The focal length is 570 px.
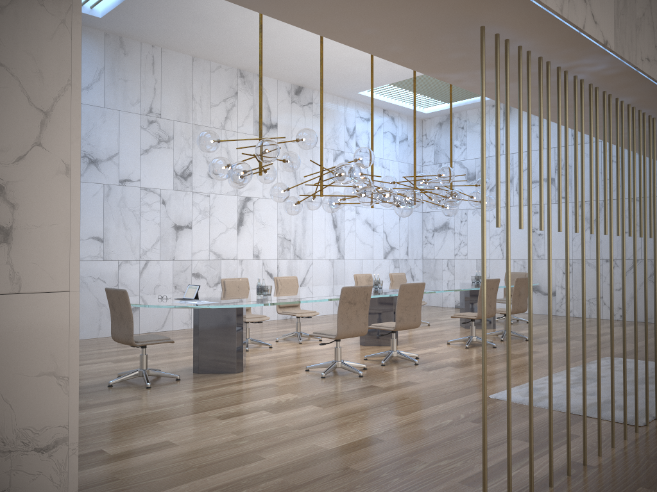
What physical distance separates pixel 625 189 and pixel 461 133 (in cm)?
425

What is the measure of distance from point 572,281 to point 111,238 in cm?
943

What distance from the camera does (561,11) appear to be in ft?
9.11

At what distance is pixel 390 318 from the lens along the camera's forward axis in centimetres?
835

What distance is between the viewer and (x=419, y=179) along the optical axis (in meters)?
9.72

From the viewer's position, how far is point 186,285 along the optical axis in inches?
406

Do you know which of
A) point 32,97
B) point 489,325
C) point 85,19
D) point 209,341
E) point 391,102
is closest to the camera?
point 32,97

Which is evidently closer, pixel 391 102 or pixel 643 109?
pixel 643 109

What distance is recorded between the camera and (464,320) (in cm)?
1045

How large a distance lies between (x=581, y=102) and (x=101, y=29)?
8109 mm

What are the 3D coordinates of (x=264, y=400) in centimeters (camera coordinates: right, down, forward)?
(-58, 142, 520)

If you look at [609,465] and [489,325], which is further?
[489,325]

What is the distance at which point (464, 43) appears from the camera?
124 inches

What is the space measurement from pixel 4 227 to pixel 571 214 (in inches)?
505

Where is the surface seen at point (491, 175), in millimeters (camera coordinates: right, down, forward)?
(3965, -1722, 13817)

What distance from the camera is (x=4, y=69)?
1069 millimetres

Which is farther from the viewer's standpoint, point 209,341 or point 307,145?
point 307,145

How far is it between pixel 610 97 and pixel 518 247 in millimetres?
9721

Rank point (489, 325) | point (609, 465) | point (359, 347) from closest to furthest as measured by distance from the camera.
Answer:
point (609, 465) < point (359, 347) < point (489, 325)

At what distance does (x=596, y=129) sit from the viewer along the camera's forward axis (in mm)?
3788

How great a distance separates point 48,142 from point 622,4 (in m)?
3.45

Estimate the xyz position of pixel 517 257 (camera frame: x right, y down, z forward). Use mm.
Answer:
(4421, 263, 13314)

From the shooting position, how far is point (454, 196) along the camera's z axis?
9.05 meters
